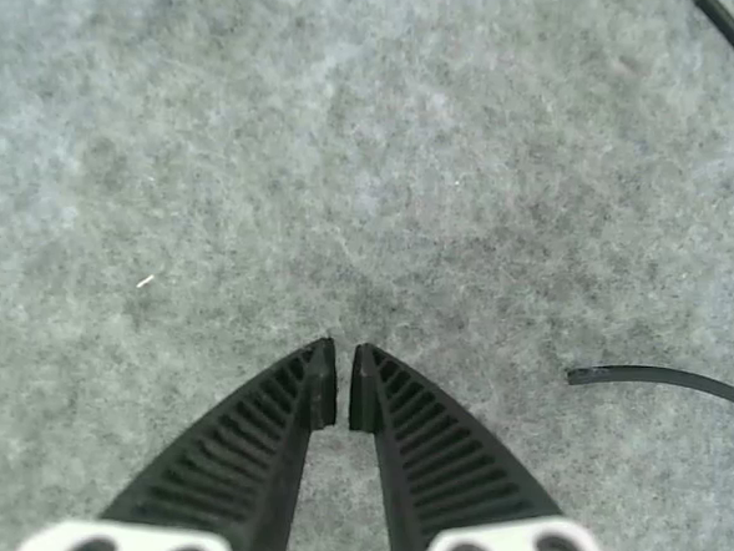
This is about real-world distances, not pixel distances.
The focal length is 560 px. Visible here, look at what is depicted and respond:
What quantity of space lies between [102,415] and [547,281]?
116 millimetres

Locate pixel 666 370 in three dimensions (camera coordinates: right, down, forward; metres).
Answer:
(0.084, 0.027, 0.160)

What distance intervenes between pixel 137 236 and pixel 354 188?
0.053m

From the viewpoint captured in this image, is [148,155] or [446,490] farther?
[148,155]

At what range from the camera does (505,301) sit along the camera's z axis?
0.151 metres

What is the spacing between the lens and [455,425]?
10.0 centimetres

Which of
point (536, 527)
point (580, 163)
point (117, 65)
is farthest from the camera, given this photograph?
point (580, 163)

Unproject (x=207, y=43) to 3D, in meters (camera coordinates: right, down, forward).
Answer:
(-0.037, -0.054, 0.131)

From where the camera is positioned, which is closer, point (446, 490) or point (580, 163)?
point (446, 490)

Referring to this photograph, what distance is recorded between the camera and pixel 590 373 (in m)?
0.156

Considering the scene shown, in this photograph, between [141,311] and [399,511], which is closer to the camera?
[399,511]

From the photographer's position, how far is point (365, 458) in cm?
14.5

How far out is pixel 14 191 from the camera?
0.421ft

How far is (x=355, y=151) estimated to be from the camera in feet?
0.461

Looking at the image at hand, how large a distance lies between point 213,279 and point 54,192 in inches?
1.59

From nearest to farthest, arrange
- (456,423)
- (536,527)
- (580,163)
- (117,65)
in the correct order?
(536,527)
(456,423)
(117,65)
(580,163)

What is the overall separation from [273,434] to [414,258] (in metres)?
0.062

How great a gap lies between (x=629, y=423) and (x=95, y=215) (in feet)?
0.492

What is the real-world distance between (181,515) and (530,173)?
11.5cm

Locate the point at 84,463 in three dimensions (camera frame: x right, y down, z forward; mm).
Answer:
(-66, 43, 133)

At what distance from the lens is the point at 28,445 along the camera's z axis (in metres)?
0.131

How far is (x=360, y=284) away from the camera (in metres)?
0.143

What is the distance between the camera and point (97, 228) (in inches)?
5.19
